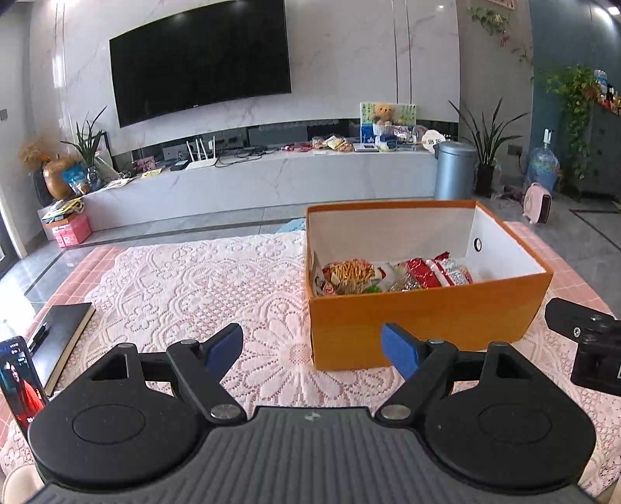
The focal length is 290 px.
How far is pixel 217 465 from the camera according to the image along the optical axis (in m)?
0.045

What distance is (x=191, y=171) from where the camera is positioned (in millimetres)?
1616

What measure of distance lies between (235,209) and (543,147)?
2.467m

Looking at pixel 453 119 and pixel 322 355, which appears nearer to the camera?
pixel 322 355

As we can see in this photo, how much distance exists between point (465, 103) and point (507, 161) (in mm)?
638

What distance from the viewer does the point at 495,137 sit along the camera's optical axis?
1679mm

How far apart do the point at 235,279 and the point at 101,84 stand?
2089 millimetres

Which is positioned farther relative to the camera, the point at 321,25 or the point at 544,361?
the point at 321,25

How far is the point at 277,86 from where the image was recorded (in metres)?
1.512

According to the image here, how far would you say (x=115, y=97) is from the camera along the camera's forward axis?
4.615 feet

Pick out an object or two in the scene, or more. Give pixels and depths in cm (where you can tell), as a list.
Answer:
- pen (39,337)
- lace-covered pink table (194,279)
- lit phone (19,384)
- orange cardboard box (427,313): 27.3 cm

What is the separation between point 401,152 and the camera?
161.9 cm

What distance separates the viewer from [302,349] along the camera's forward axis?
0.355 meters

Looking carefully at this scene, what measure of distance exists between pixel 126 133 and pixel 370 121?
5.707 feet

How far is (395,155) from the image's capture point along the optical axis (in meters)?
1.628

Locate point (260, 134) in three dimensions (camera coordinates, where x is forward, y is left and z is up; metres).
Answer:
(1.806, 0.348, 0.839)

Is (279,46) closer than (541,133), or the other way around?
(279,46)

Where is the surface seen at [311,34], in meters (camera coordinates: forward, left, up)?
(1.405, 0.004, 1.401)
